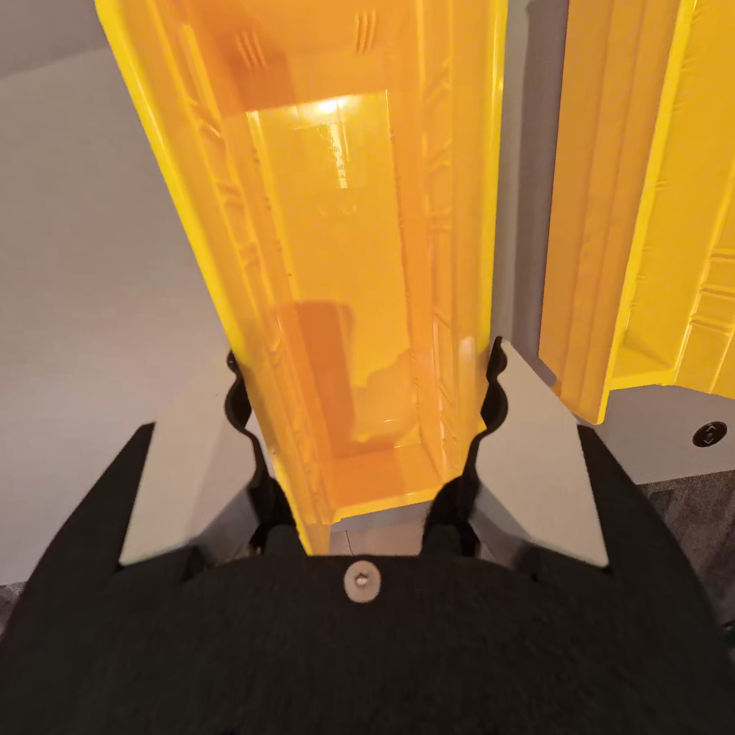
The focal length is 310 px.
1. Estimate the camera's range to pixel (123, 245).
9.7 inches
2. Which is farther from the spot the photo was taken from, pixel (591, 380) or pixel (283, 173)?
pixel (591, 380)
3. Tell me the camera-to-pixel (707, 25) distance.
7.4 inches
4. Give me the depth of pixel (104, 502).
2.6 inches
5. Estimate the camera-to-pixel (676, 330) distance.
9.5 inches
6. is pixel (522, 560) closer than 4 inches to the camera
yes
